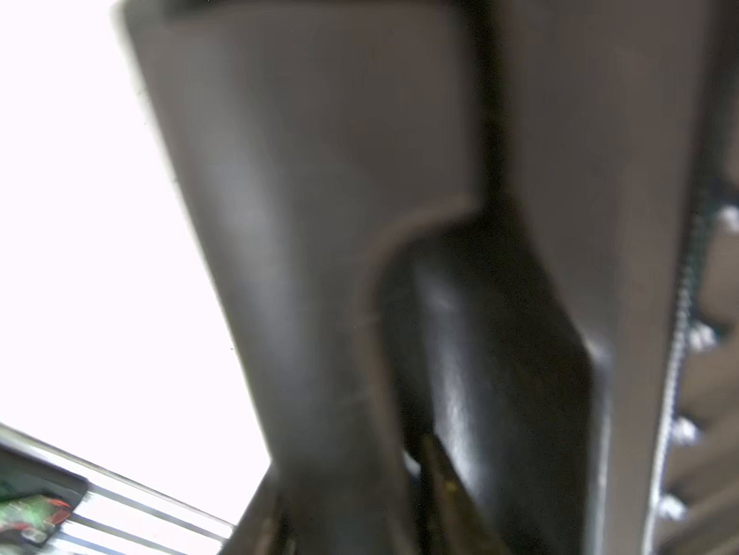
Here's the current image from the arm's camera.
distance from camera to pixel (x=196, y=412): 0.251 m
greater camera distance (pixel (x=91, y=474), pixel (x=422, y=509)): pixel (x=91, y=474)
pixel (x=137, y=249) depth (from camera): 0.207 m
camera depth of pixel (x=37, y=195): 0.185 m
3D distance between pixel (x=422, y=509) and pixel (x=95, y=144): 0.247 m
distance camera to pixel (x=95, y=144): 0.185 m
